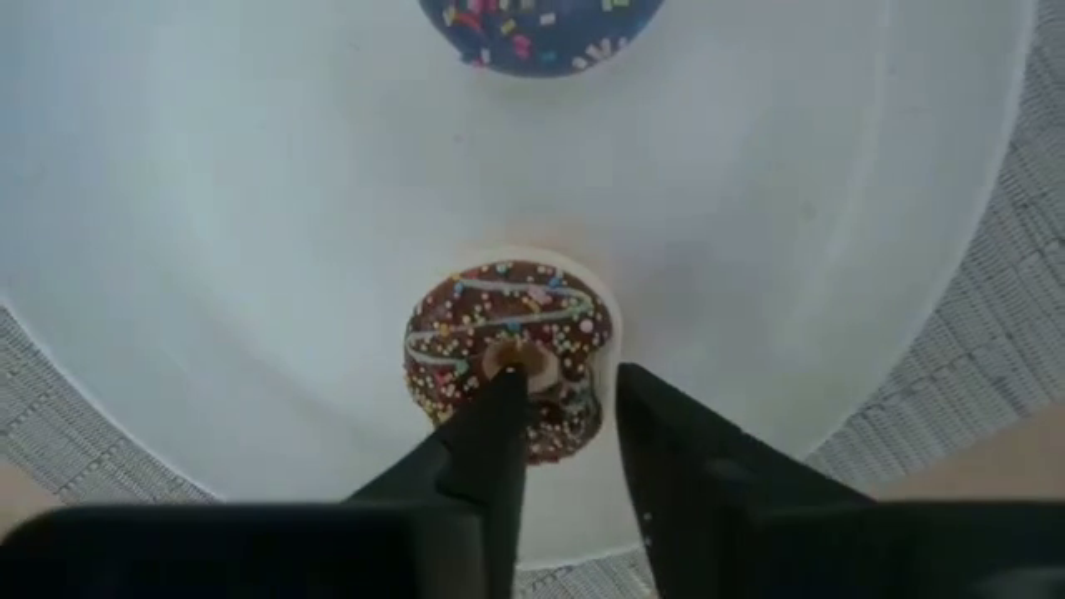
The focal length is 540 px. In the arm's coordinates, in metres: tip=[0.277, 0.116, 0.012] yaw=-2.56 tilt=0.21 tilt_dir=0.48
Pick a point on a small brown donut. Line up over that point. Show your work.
Small brown donut: at (506, 360)
Going straight down, the gripper lands at: (583, 392)
Error right in the image ≈ -0.015 m
Error up in the image ≈ 0.009 m
Image right, in the arm's axes = (cos(yaw), sin(yaw)) = (cos(-2.56), sin(-2.56)) = (-0.836, -0.549)
Image up, in the arm's axes = (-sin(yaw), cos(yaw)) = (0.549, -0.836)
Move = error right × image right + error up × image up = -0.015 × (-0.836, -0.549) + 0.009 × (0.549, -0.836) = (0.017, 0.001) m
Target = tip + move = (0.277, 0.116) + (0.017, 0.001) = (0.294, 0.117) m
Distance to move = √(0.017² + 0.001²) = 0.017 m
Lined up before the move (within 0.02 m)? 0.017 < 0.02, so yes
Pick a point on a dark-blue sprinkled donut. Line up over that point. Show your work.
Dark-blue sprinkled donut: at (533, 25)
Going straight down, the gripper lands at: (583, 392)
Error right in the image ≈ -0.009 m
Error up in the image ≈ 0.066 m
Image right, in the arm's axes = (cos(yaw), sin(yaw)) = (cos(-2.56), sin(-2.56)) = (-0.836, -0.549)
Image up, in the arm's axes = (-sin(yaw), cos(yaw)) = (0.549, -0.836)
Move = error right × image right + error up × image up = -0.009 × (-0.836, -0.549) + 0.066 × (0.549, -0.836) = (0.044, -0.050) m
Target = tip + move = (0.277, 0.116) + (0.044, -0.050) = (0.321, 0.066) m
Distance to move = √(0.044² + (-0.050)²) = 0.067 m
Lined up before the move (within 0.02 m)? 0.067 ≥ 0.02, so no
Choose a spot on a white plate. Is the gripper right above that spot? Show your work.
White plate: at (250, 250)
Going straight down, the gripper lands at: (583, 392)
Error right in the image ≈ -0.079 m
Error up in the image ≈ 0.023 m
Image right, in the arm's axes = (cos(yaw), sin(yaw)) = (cos(-2.56), sin(-2.56)) = (-0.836, -0.549)
Image up, in the arm's axes = (-sin(yaw), cos(yaw)) = (0.549, -0.836)
Move = error right × image right + error up × image up = -0.079 × (-0.836, -0.549) + 0.023 × (0.549, -0.836) = (0.079, 0.024) m
Target = tip + move = (0.277, 0.116) + (0.079, 0.024) = (0.356, 0.140) m
Distance to move = √(0.079² + 0.024²) = 0.083 m
Lined up (within 0.02 m)? 0.083 ≥ 0.02, so no
